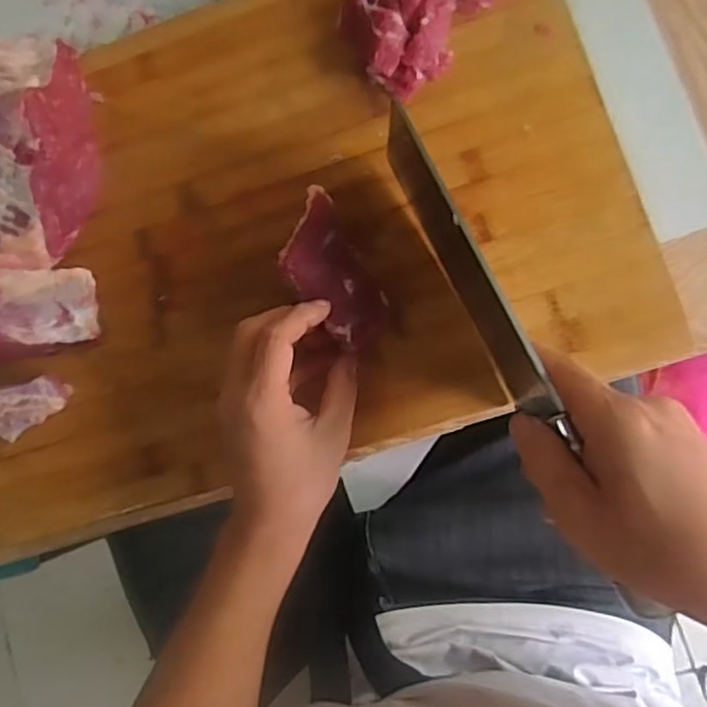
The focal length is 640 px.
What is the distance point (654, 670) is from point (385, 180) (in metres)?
0.413

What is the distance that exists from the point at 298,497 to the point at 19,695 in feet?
4.097

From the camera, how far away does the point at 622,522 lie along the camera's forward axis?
0.285m

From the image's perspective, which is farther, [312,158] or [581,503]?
[312,158]

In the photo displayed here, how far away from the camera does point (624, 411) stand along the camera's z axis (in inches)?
11.75

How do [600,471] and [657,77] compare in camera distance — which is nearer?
[600,471]

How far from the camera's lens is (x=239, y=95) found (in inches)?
18.57

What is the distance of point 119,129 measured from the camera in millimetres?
456

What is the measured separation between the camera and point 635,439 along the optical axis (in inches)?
11.40

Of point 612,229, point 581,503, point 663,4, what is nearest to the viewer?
point 581,503

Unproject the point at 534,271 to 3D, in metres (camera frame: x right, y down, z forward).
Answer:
(0.118, -0.054, 0.442)

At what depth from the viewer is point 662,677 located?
1.669 feet

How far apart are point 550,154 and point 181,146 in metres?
0.260

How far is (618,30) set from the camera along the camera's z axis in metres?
0.479

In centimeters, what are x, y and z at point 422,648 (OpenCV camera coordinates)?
(4.9, 21.9, 48.5)

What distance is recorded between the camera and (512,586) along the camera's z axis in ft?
1.687

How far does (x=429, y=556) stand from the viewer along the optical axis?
53.8cm

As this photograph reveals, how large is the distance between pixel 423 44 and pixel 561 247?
0.165m

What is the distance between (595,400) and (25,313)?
35.3 cm

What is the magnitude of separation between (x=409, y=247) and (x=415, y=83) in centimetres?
11.4

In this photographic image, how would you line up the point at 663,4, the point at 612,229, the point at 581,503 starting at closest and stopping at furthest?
the point at 581,503
the point at 612,229
the point at 663,4

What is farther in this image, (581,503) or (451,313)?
(451,313)

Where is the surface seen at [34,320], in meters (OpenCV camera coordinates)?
(-0.218, -0.022, 0.418)
